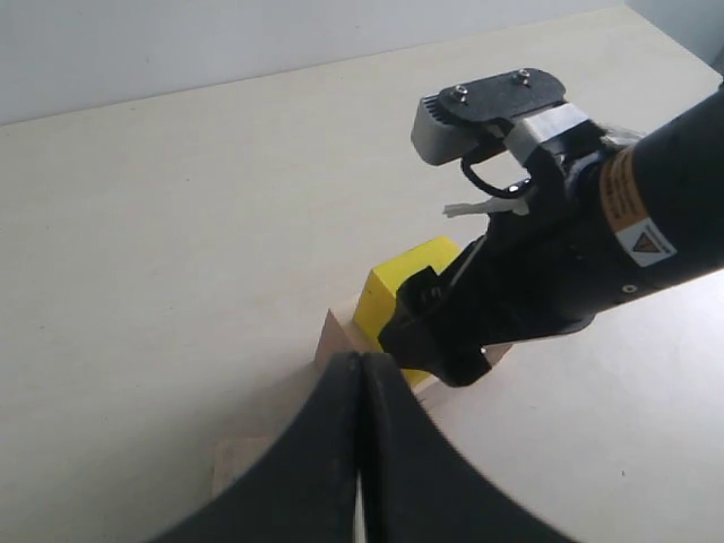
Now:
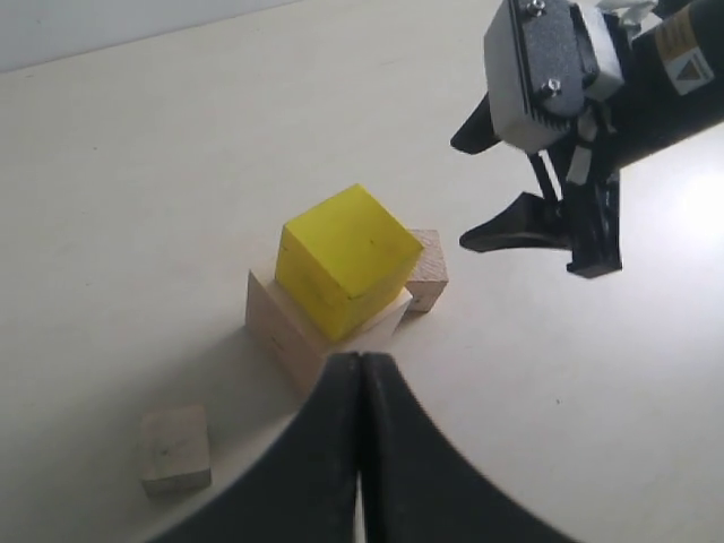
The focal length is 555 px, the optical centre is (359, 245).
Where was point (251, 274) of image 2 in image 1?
[330, 313]
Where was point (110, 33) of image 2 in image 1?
[210, 76]
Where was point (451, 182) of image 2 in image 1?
hidden
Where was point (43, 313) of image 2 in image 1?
[130, 331]
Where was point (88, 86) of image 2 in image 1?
[186, 123]
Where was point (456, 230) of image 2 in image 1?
hidden
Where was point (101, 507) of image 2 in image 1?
[168, 526]
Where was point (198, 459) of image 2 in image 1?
hidden
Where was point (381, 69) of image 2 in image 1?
hidden
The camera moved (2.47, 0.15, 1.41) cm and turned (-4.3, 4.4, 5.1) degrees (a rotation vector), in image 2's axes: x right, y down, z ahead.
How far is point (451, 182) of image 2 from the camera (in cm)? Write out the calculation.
In image 1: hidden, so can't triangulate
Estimated depth ≈ 55.8 cm
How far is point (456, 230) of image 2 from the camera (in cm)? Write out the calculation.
In image 1: hidden, so can't triangulate
Estimated depth ≈ 52.4 cm
